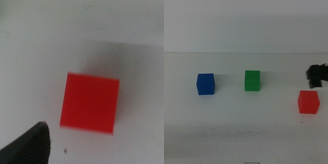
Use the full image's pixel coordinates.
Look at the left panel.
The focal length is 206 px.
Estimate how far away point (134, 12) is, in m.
0.26
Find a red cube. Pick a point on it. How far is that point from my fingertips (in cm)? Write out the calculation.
Where the fingertips would meet: pixel (111, 136), depth ~ 11.9 cm
Red cube: pixel (90, 102), depth ~ 18.9 cm
Forward = object depth - fingertip depth = 18.9 - 11.9 = 7.0 cm
Right of the fingertips ~ -1.6 cm
Down from the fingertips ~ -1.2 cm
Straight-line distance = sqrt(forward**2 + right**2 + down**2) = sqrt(7.0**2 + (-1.6)**2 + (-1.2)**2) = 7.3 cm
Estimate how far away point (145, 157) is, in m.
0.24
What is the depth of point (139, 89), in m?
0.25
